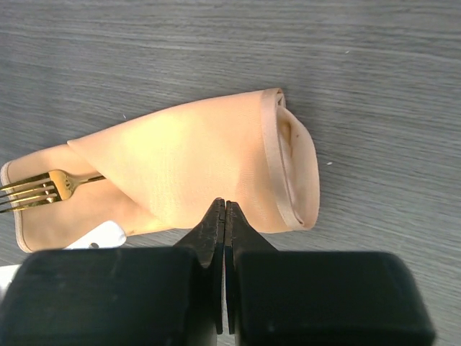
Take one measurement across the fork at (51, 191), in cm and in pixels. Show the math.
True size ≈ 2.5 cm
Edge pixels: (47, 172), (54, 202)
Size in the image = √((54 - 47)² + (202 - 172)²) = 31 px
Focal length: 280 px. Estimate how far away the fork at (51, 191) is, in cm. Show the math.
Depth = focal length · true size / size in the image = 280 · 2.5 / 31 = 22.6 cm
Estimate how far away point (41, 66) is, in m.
0.239
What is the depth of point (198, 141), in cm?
17.9
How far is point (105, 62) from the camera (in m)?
0.216
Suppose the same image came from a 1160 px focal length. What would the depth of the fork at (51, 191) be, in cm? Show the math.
Depth = focal length · true size / size in the image = 1160 · 2.5 / 31 = 93.5 cm
